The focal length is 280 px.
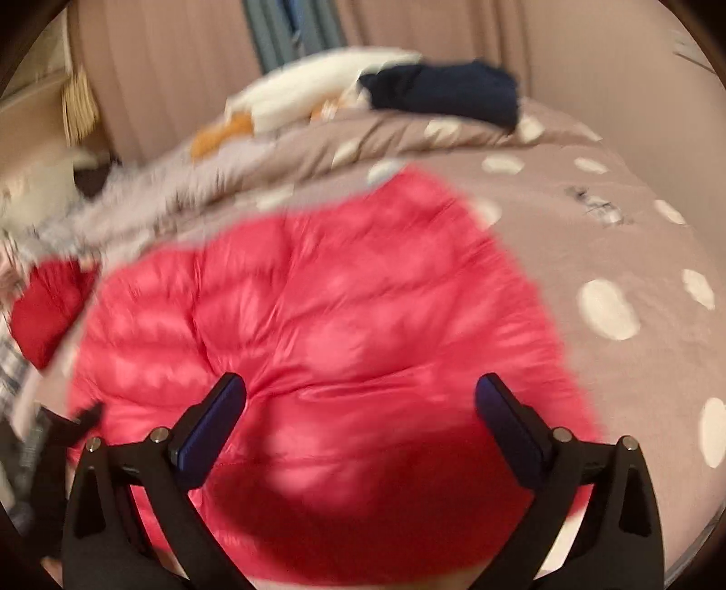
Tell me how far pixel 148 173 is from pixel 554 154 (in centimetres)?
129.5

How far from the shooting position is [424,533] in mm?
86

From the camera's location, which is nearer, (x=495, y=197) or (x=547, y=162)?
(x=495, y=197)

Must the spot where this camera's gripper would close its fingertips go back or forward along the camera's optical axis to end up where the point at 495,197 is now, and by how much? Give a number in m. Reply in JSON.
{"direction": "forward", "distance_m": 0.183}

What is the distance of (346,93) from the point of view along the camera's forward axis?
52.5cm

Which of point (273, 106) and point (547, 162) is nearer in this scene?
point (547, 162)

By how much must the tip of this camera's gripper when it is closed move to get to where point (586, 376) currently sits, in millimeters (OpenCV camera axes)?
(163, 22, 21)

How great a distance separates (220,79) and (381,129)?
1090 millimetres

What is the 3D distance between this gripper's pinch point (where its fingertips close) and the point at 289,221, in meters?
0.136

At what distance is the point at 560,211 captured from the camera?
0.271 metres

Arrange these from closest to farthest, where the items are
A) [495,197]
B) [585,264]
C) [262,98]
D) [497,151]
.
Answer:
[585,264] < [495,197] < [497,151] < [262,98]

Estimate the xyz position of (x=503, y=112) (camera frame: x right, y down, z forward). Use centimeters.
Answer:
(25.6, -33.8, 38.1)

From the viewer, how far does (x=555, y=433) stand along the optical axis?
6.4 centimetres

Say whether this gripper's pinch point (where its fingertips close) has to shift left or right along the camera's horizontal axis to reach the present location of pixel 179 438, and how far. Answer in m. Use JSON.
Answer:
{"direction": "left", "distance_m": 0.057}

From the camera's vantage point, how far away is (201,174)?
47.0cm

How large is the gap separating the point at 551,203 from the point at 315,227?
0.970 feet

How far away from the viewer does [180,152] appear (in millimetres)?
846

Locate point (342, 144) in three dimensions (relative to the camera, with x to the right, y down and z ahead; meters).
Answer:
(-0.036, -0.260, 0.424)

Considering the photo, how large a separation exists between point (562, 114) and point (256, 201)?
710 millimetres

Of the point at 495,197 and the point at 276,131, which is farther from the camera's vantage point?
the point at 276,131

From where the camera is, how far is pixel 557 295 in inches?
7.94

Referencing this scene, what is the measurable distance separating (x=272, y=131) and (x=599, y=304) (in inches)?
27.77

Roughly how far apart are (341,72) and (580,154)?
0.553 m

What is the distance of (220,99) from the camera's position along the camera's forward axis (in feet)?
3.102

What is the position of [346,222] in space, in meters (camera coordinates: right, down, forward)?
(-0.013, -0.055, 0.201)

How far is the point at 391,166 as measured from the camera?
42.5 cm

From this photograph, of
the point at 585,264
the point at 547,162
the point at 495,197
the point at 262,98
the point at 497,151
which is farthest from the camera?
the point at 262,98
